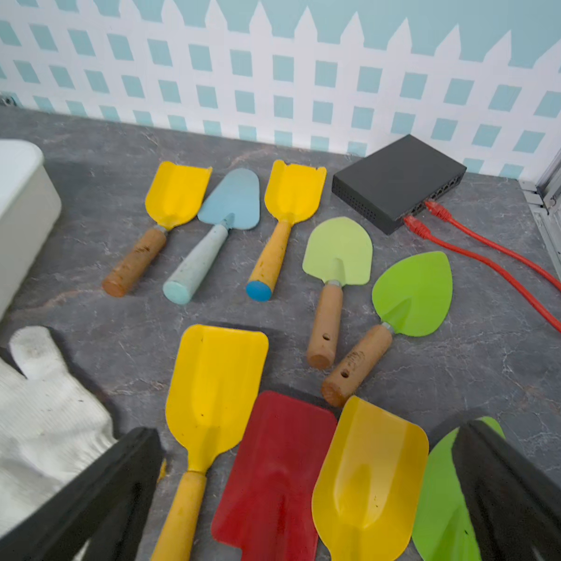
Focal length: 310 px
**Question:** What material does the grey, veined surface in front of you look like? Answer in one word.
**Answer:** Stone

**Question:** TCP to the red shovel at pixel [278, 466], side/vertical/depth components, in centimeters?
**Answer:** 2.2 cm to the left / 13.5 cm down / 8.4 cm forward

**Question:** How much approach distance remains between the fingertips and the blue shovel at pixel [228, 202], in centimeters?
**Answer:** 32.1 cm

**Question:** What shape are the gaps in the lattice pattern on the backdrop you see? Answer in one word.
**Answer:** Square

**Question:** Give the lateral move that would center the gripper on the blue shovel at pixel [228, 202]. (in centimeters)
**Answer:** 10.0 cm to the left

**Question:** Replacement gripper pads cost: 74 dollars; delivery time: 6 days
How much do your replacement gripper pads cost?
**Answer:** 74 dollars

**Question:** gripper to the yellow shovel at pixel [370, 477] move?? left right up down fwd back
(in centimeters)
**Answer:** 4.3 cm to the right / 13.0 cm down / 7.4 cm forward

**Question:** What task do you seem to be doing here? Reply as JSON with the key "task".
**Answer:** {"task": "picking up or arranging small shovels"}

